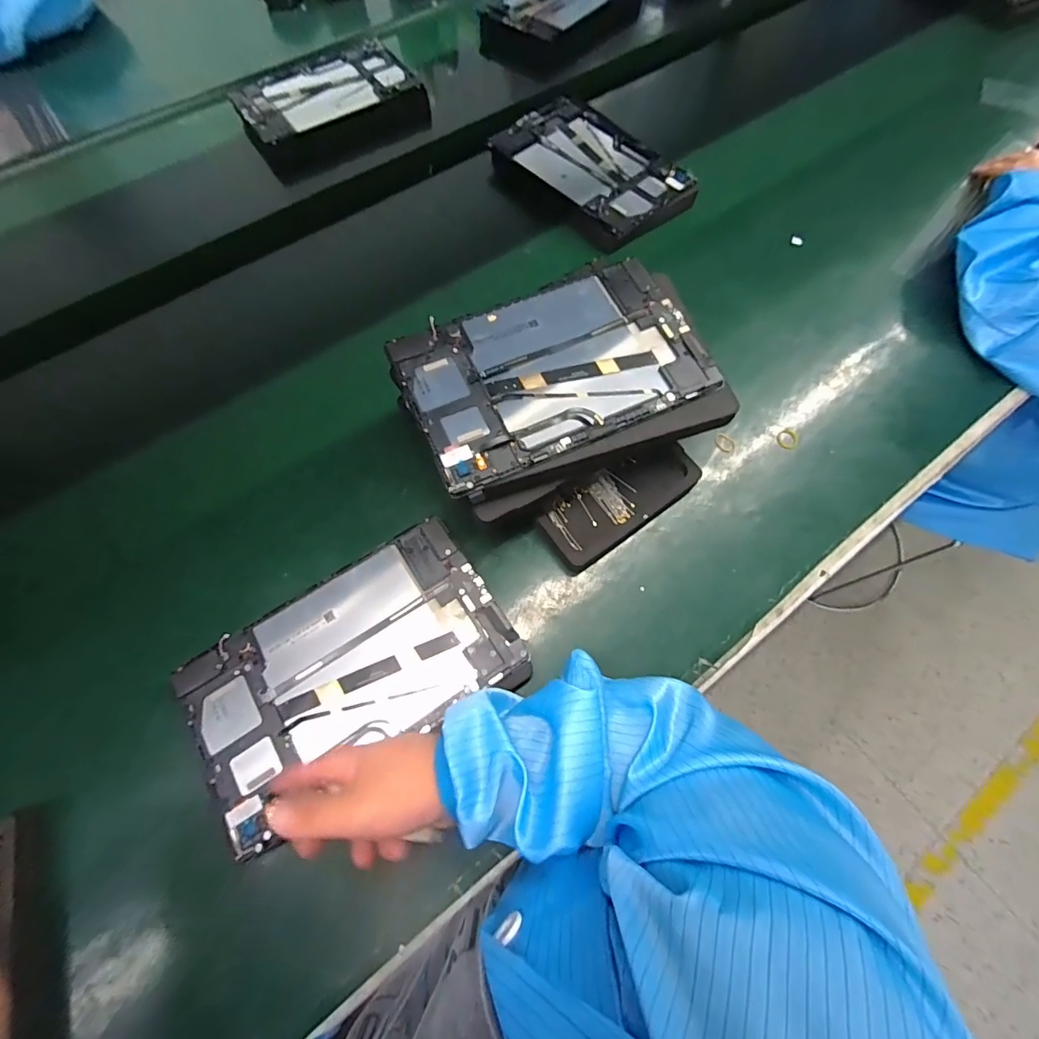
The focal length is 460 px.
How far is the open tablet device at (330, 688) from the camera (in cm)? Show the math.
Edges: (208, 786), (492, 597)
Real size ≈ 26.9 cm
Apparent size = sqrt((492 - 208)^2 + (786 - 597)^2) = 341 px
Distance = focal length * real size / apparent size = 460 * 26.9 / 341 = 36.3 cm
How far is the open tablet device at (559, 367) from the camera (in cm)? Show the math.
Edges: (423, 433), (696, 333)
Real size ≈ 23.7 cm
Apparent size = sqrt((696 - 423)^2 + (433 - 333)^2) = 291 px
Distance = focal length * real size / apparent size = 460 * 23.7 / 291 = 37.5 cm
